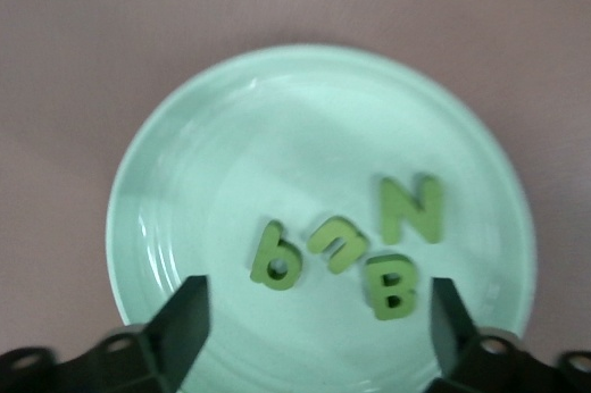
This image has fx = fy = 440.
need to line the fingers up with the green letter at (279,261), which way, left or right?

left

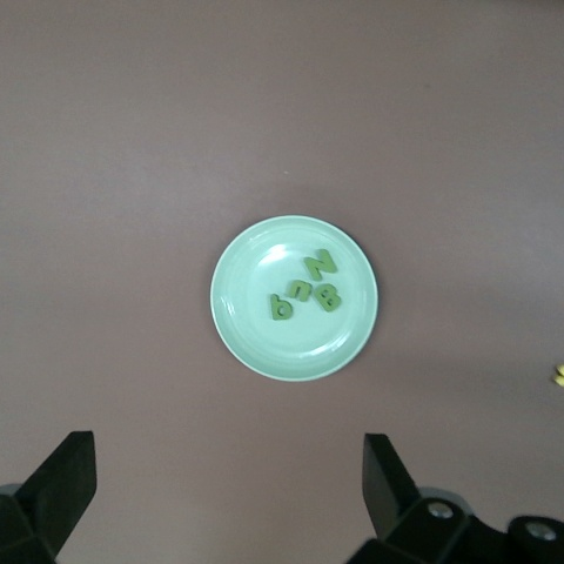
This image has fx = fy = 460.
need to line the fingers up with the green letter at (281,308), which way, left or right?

right

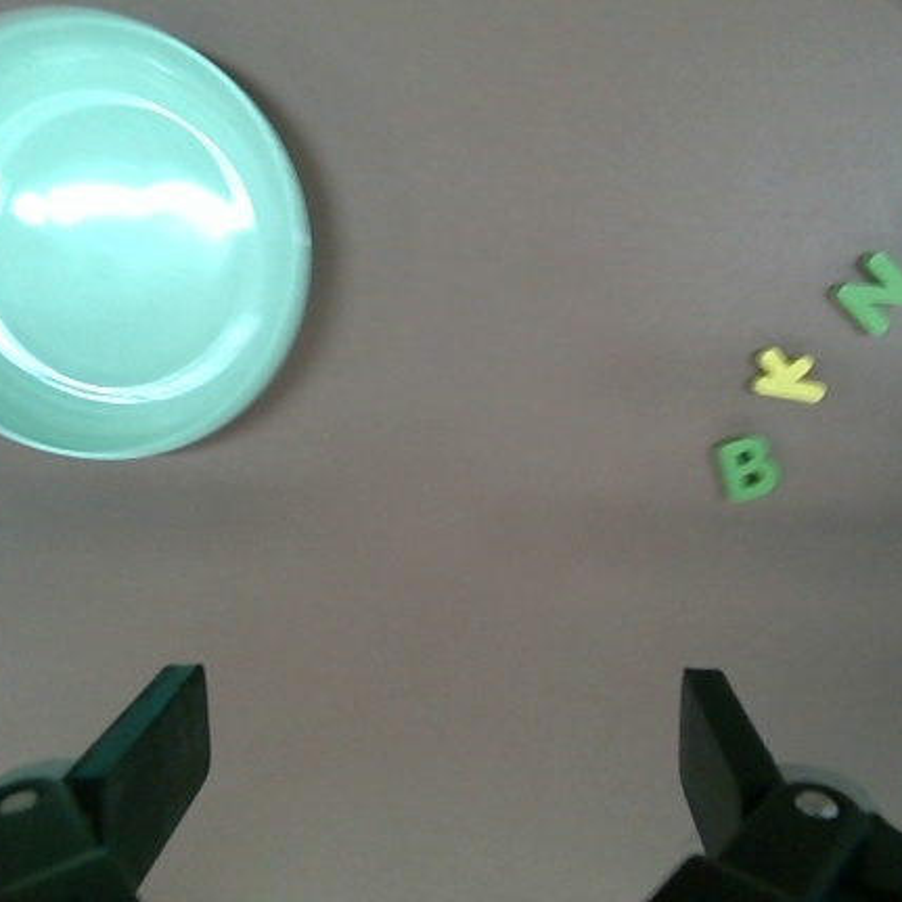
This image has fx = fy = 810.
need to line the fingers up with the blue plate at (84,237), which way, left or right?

left

